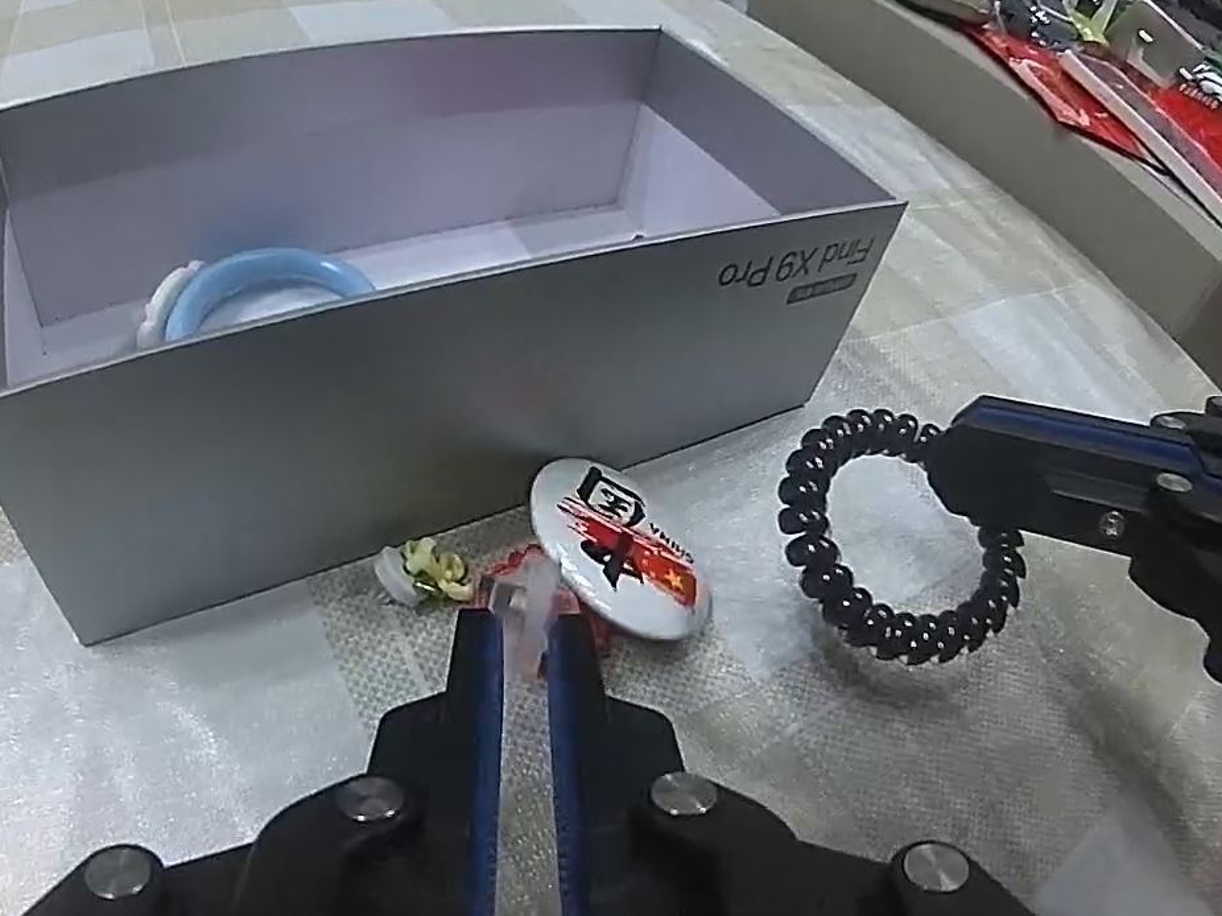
Q: If the grey box at (615, 258) were used as a stand-in for the size of the round white badge, would that underestimate or overestimate the size of the round white badge?
A: overestimate
Q: Is the statement that the round white badge outsizes the grey box at (615, 258) in real life untrue?
A: yes
